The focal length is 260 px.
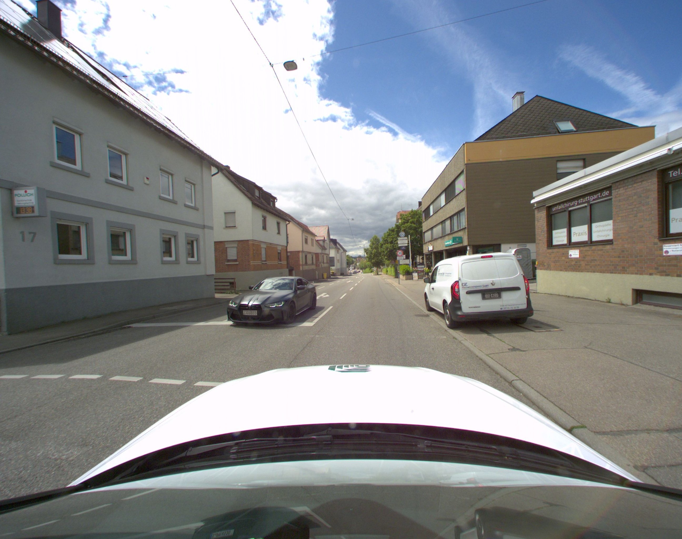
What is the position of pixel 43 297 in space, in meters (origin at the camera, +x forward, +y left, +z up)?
(7.80, 9.24, -0.90)

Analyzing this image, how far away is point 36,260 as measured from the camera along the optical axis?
25.3ft

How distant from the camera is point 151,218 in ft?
38.7

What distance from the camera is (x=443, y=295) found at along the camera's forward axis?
21.4ft

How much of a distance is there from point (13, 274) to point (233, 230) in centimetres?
1502

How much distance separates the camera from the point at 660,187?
6742 millimetres

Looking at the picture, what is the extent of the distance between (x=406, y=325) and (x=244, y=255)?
18.2 metres

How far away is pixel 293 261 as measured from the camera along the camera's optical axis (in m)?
36.9

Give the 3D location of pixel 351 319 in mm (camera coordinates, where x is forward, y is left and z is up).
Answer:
(8314, -177, -1641)

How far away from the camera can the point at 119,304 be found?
1013 centimetres

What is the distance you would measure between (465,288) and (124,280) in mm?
12675

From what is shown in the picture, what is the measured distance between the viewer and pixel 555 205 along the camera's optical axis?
10586mm

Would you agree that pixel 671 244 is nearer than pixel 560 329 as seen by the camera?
No

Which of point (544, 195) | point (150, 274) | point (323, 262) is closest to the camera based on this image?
point (544, 195)

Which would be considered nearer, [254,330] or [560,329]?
[560,329]

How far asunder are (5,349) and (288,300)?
646cm

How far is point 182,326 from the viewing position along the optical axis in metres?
8.00

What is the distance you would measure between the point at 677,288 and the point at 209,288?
19.1 m

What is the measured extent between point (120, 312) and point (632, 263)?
1758 centimetres

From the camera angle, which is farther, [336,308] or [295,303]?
[336,308]

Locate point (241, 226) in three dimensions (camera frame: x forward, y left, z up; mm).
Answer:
(21775, 8906, 3525)

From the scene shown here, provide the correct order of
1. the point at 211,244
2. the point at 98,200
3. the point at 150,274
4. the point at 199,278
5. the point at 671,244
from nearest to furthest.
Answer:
1. the point at 671,244
2. the point at 98,200
3. the point at 150,274
4. the point at 199,278
5. the point at 211,244

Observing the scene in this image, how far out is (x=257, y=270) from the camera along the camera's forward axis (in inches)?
890
